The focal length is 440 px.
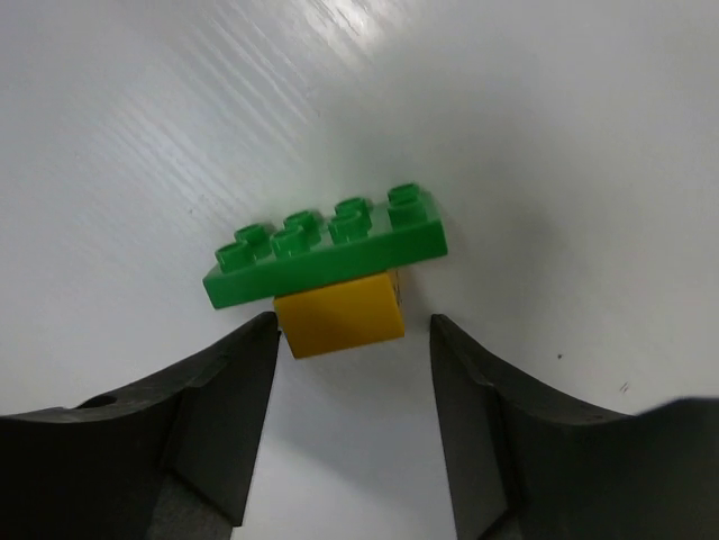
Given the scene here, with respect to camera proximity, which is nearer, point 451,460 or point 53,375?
point 451,460

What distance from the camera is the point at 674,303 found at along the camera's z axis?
14.4cm

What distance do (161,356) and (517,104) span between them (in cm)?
14.6

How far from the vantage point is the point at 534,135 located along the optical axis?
126 millimetres

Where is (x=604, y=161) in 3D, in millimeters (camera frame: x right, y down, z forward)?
(69, -31, 128)

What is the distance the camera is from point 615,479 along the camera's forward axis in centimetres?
4.2

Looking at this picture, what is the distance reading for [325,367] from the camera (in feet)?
0.522

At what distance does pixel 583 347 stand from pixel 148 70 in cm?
16.2

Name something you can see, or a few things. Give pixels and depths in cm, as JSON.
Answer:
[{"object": "yellow lego", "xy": [339, 315], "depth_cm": 11.7}, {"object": "green lego", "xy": [326, 248], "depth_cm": 11.1}]

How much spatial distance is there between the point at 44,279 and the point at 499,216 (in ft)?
0.504

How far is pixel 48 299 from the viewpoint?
0.153m

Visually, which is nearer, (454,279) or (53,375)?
(454,279)

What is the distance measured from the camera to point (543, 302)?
146mm

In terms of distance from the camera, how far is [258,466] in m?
0.179

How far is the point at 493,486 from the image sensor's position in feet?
0.233

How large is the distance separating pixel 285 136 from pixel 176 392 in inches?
3.09

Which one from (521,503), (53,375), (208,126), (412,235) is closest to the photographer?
(521,503)

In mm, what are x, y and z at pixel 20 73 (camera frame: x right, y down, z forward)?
(-100, -55, 125)
